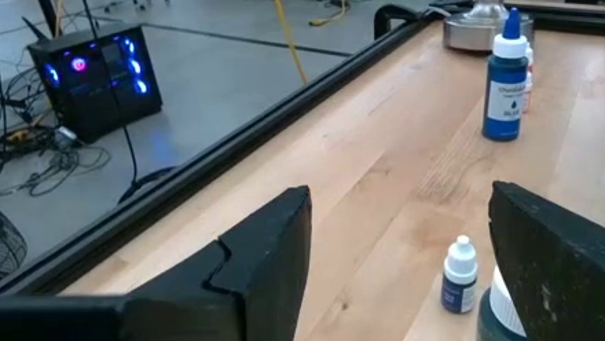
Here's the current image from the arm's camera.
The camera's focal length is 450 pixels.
Q1. Is the small bottle seen at (461, 277) positioned to the left or right of the gripper in this frame?
A1. right

Q2. Determine the axial distance between the fingertips and the small bottle seen at (461, 277).
A2. 3.8in

